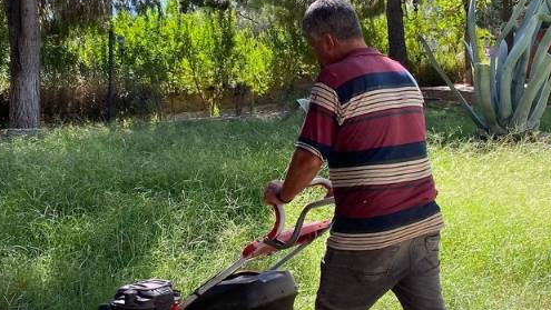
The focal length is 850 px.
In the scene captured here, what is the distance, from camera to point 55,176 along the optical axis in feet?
21.5

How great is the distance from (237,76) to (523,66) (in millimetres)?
8617

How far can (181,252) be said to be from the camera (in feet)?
17.2

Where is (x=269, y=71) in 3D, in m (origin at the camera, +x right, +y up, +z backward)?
(-0.11, 1.78, -18.04)

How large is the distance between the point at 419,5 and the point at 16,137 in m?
14.9

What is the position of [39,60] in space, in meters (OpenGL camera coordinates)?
(-3.61, 1.45, -13.23)

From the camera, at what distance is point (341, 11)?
2.98 meters

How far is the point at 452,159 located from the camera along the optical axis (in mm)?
7747

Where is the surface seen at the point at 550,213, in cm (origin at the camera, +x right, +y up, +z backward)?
(193, -41, -582)

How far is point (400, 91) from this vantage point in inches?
115

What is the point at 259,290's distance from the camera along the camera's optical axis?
336cm

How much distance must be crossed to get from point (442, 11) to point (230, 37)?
695 cm

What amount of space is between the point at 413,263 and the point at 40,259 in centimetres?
286

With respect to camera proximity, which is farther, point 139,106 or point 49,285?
point 139,106

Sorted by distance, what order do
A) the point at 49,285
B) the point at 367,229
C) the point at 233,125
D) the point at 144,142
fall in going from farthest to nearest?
1. the point at 233,125
2. the point at 144,142
3. the point at 49,285
4. the point at 367,229

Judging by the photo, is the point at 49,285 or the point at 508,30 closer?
the point at 49,285

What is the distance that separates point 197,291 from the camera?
11.2ft

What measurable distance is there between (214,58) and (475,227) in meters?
12.3

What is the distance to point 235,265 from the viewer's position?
326 centimetres

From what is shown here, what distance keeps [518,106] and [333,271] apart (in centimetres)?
725

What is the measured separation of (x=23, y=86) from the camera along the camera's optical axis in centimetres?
1281

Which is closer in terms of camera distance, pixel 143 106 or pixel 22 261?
pixel 22 261

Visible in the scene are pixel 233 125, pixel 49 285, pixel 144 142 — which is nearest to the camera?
pixel 49 285
